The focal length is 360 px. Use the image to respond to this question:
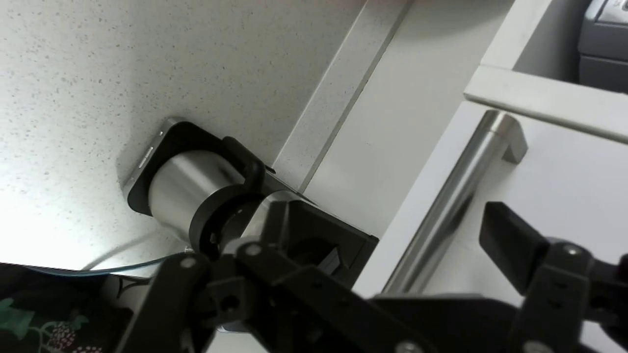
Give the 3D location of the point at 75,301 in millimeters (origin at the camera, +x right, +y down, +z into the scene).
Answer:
(-595, 305, 887)

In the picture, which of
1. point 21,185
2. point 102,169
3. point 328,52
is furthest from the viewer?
point 328,52

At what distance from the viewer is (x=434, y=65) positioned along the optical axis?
661 mm

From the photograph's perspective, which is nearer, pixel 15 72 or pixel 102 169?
pixel 15 72

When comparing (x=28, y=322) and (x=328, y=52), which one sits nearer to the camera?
(x=328, y=52)

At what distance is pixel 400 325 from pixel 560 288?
4.6 centimetres

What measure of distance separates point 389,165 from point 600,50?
444 millimetres

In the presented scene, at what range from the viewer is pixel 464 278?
0.201 meters

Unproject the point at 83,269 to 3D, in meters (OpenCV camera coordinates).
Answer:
(-0.395, 0.156, 0.608)

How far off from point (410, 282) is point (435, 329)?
9.2 centimetres

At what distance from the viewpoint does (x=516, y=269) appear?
0.132 metres

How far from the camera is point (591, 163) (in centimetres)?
17.1

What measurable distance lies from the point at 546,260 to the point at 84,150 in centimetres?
60.3

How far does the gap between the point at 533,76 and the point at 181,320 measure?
0.198m

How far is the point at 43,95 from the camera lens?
0.482m

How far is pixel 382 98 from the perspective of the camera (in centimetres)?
70.3

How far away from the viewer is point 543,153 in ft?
0.606

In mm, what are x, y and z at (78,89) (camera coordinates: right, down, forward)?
(-334, -124, 505)

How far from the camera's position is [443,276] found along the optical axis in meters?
0.206

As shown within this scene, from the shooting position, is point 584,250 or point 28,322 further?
point 28,322

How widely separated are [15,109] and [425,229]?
543mm

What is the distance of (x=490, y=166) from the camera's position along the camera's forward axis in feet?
0.555

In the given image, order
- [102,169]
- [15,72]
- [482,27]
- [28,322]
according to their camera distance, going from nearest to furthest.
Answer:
[15,72] → [102,169] → [482,27] → [28,322]
